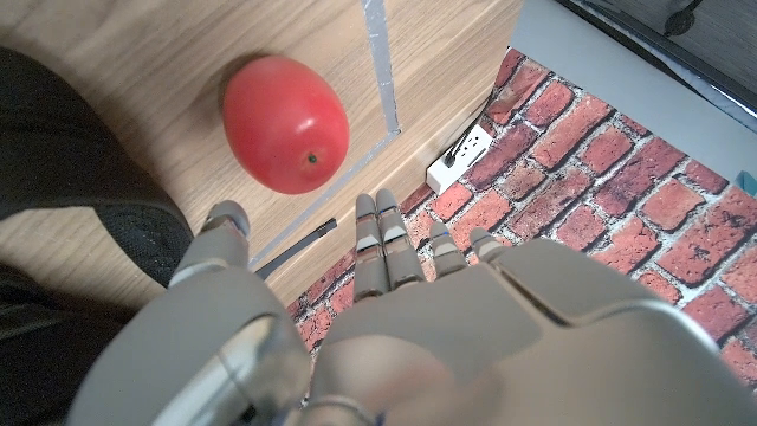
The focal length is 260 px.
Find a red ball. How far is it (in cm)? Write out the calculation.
Location: (286, 123)
Edge pixels: (242, 166), (326, 83)
Span in pixels = √((326 − 242)² + (166 − 83)²) = 118 px
Actual span ≈ 6.8 cm
Distance from the camera = focal length × actual span / span in pixels = 260 × 6.8 / 118 = 15.0 cm
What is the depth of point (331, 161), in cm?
17.0
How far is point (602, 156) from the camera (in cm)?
51.1
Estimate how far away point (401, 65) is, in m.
0.263
